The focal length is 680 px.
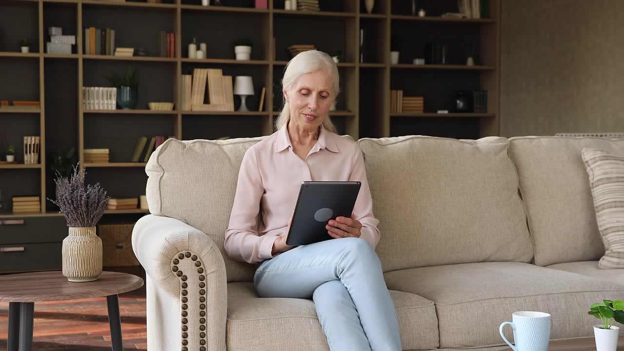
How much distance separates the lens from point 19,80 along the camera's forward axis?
5.37m

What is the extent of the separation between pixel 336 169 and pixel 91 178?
3634 millimetres

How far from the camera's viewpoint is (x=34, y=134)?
542cm

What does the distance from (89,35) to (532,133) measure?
366 cm

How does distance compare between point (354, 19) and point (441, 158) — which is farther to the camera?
point (354, 19)

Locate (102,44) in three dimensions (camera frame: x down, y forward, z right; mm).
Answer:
(-1026, 5328, -1635)

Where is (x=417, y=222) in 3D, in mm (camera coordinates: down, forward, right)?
(175, 2564, 395)

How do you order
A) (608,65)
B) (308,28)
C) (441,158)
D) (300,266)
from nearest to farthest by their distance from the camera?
1. (300,266)
2. (441,158)
3. (608,65)
4. (308,28)

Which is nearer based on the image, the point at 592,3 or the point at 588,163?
the point at 588,163

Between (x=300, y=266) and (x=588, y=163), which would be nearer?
(x=300, y=266)

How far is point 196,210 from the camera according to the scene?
2.33 metres

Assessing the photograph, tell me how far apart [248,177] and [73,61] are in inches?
145

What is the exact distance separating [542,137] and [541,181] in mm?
246

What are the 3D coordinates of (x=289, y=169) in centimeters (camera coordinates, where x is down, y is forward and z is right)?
(-2, 233, -8)

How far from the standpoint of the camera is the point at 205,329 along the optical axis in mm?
1844

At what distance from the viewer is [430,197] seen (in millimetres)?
2611

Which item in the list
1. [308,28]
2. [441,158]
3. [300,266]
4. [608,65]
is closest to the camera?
[300,266]

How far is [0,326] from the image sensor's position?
356 centimetres

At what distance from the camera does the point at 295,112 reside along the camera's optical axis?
7.80 ft

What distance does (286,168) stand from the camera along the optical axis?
233cm

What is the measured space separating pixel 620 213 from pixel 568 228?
0.20 metres

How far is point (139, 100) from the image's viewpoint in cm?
562

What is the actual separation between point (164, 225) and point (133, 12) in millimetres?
3896
